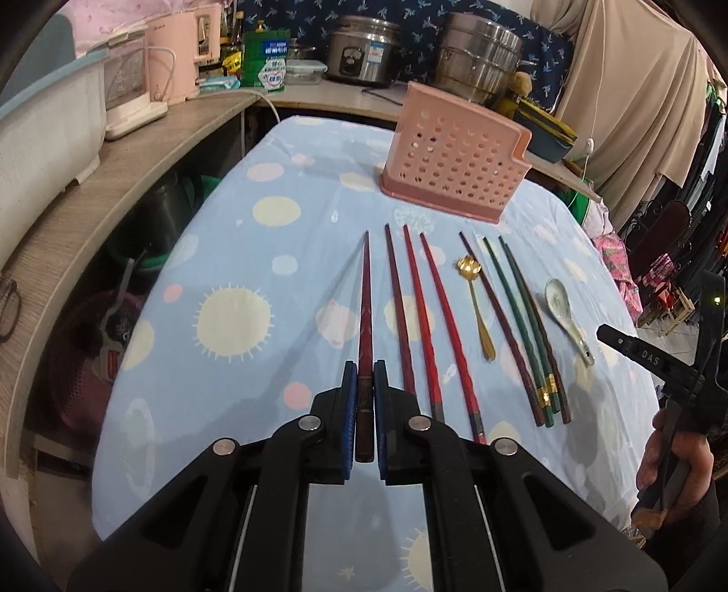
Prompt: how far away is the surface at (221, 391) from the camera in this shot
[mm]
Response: 165 mm

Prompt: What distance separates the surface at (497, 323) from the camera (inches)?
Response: 10.0 in

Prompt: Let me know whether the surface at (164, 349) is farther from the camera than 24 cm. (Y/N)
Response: N

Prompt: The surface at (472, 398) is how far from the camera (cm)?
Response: 19.8 cm

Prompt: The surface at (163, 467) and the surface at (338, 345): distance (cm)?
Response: 16.1 cm

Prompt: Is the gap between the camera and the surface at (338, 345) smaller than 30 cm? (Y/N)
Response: Y

